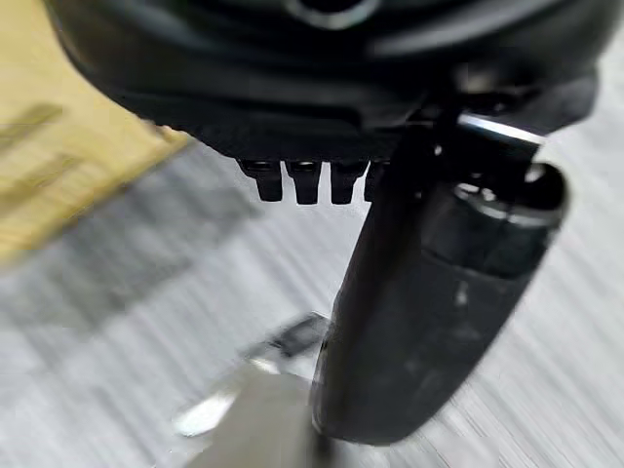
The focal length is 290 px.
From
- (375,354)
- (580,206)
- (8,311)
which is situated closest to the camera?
(375,354)

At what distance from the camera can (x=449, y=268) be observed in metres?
0.046

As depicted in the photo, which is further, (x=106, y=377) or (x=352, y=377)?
(x=106, y=377)

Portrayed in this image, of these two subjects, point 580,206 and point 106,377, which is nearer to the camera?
point 106,377

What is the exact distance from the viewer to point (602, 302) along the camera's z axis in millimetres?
749

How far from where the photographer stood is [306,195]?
16.6cm

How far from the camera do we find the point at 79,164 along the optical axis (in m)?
0.496

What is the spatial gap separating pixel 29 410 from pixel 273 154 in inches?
31.59

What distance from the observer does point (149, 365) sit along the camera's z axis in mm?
587

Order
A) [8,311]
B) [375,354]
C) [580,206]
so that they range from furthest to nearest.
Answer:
[580,206]
[8,311]
[375,354]

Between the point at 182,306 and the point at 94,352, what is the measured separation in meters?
0.183

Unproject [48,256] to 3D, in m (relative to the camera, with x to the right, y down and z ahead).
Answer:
(-0.558, 0.023, 0.589)

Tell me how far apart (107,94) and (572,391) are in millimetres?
955

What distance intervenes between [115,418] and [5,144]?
50.3 cm

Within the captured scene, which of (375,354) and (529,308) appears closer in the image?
(375,354)

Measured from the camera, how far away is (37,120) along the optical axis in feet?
1.242

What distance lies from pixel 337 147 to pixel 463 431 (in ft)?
2.491

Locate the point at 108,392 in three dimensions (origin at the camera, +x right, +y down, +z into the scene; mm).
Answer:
(-423, 285, 572)

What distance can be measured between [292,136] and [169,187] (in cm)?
67.5

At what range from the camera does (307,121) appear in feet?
0.184

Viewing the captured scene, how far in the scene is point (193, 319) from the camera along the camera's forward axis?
60.8cm

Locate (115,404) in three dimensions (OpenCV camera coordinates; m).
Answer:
(-0.409, 0.307, 0.571)

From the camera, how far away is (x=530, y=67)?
4.3cm
